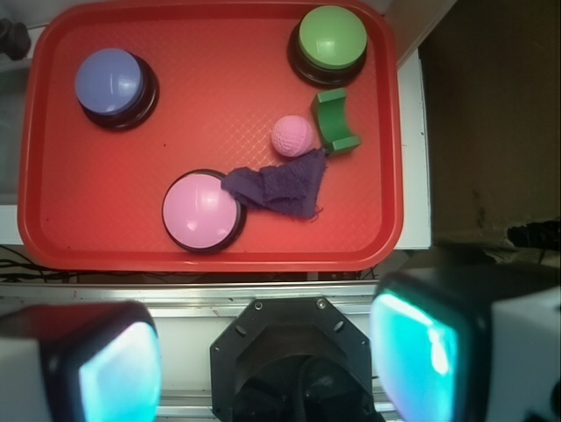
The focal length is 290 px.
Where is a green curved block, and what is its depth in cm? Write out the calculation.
Pixel: (335, 121)
Edge pixels: (325, 91), (344, 152)
Size in the image = sqrt((344 - 325)^2 + (152 - 91)^2) = 64 px
Real size: about 6.3 cm
Distance from the camera = focal length * real size / size in the image = 290 * 6.3 / 64 = 28.5 cm
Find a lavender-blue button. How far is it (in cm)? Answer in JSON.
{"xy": [111, 81], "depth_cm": 28.7}
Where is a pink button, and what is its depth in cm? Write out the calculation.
Pixel: (202, 210)
Edge pixels: (176, 181), (220, 242)
Size in the image = sqrt((220 - 176)^2 + (242 - 181)^2) = 75 px
Real size: about 7.3 cm
Distance from the camera = focal length * real size / size in the image = 290 * 7.3 / 75 = 28.2 cm
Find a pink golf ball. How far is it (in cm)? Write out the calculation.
Pixel: (293, 135)
Edge pixels: (270, 136), (314, 136)
Size in the image = 314 - 270 = 44 px
Real size: about 4.3 cm
Distance from the camera = focal length * real size / size in the image = 290 * 4.3 / 44 = 28.3 cm
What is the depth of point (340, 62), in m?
0.290
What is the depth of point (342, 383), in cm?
19.1
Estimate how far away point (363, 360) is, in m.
0.257
